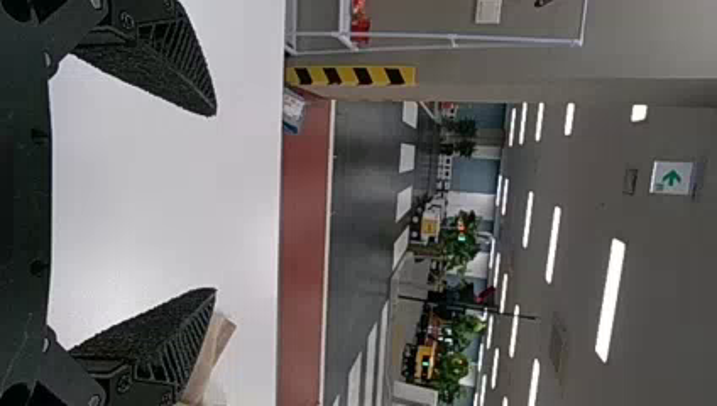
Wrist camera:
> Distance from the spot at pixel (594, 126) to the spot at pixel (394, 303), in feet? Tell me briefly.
roughly 14.5 feet
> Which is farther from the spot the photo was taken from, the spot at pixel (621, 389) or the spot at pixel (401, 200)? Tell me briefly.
Probably the spot at pixel (401, 200).
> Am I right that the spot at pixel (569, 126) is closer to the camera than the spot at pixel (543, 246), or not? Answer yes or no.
Yes
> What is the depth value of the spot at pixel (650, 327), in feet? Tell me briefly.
9.7 feet.
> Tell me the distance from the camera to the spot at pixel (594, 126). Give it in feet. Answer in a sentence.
I'd say 15.3 feet.
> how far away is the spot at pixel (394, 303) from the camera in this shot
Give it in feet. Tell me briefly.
23.0 feet or so.
